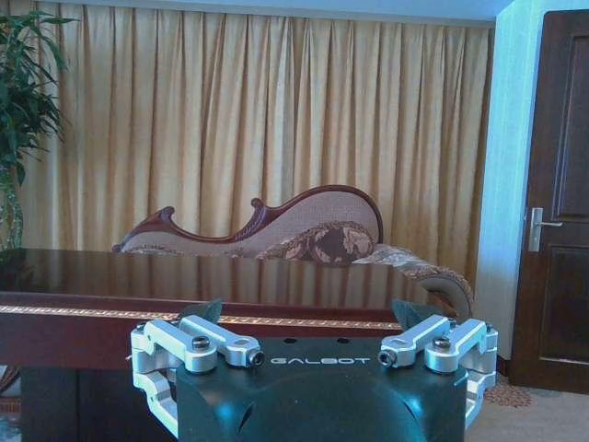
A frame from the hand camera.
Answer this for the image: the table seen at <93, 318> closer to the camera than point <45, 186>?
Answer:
yep
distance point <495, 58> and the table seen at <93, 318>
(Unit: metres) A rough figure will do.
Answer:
2.7 meters
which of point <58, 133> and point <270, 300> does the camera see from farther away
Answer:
point <58, 133>
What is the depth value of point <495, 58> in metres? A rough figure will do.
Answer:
2.4 meters
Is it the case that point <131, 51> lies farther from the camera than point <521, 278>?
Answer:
yep
